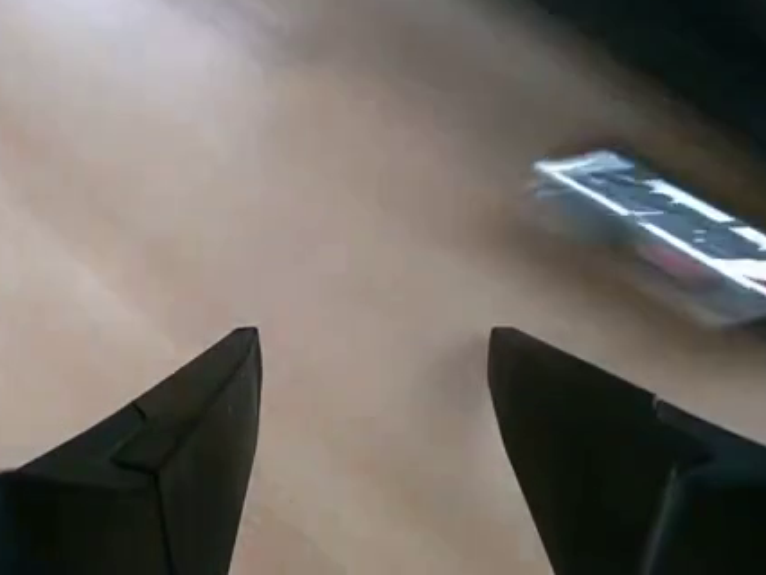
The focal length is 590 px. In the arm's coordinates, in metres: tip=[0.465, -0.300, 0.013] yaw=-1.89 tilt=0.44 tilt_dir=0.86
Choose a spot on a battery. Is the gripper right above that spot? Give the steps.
Battery: at (711, 263)
Spot straight below the gripper: (399, 335)
Gap right in the picture: about 0.049 m
Gap up in the picture: about 0.023 m
Picture right, in the arm's axes = (cos(yaw), sin(yaw)) = (cos(-1.89), sin(-1.89)) = (-0.314, -0.949)
Picture up, in the arm's axes = (-sin(yaw), cos(yaw)) = (0.949, -0.314)
Move = gap right * picture right + gap up * picture up = 0.049 * (-0.314, -0.949) + 0.023 * (0.949, -0.314) = (0.006, -0.054) m
Target = tip + move = (0.465, -0.300) + (0.006, -0.054) = (0.471, -0.354) m
Length of the move = sqrt(0.006^2 + (-0.054)^2) = 0.054 m
Lined up (within 0.02 m)? 0.054 >= 0.02, so no
